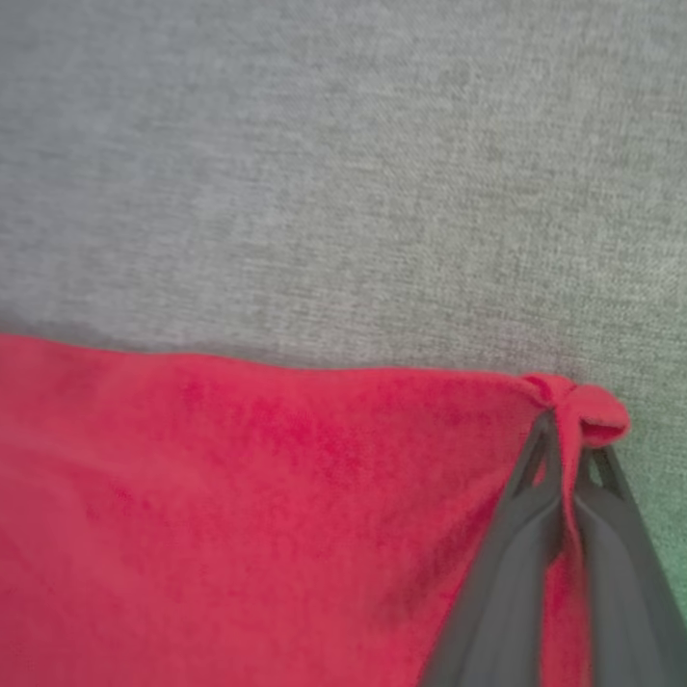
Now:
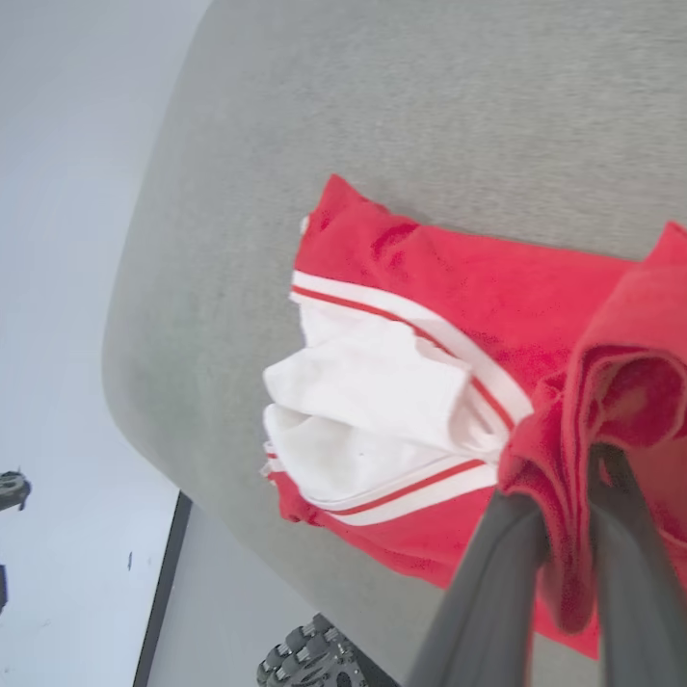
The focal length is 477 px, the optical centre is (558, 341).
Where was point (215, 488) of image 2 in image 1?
out of view
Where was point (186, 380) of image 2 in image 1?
out of view
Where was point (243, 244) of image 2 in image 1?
out of view
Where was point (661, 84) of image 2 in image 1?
[38, 219]
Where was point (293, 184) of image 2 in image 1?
out of view
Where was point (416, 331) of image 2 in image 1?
out of view
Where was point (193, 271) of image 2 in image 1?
out of view
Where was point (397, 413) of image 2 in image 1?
out of view
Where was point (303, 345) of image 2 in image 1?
out of view
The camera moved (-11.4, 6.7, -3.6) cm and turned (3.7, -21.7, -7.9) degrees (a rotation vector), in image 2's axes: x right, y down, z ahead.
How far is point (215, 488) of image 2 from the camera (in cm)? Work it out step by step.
Same point in image 1: out of view, so can't triangulate
Estimated depth ≈ 33.2 cm
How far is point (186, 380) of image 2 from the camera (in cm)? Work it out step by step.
Same point in image 1: out of view, so can't triangulate
Estimated depth ≈ 36.4 cm
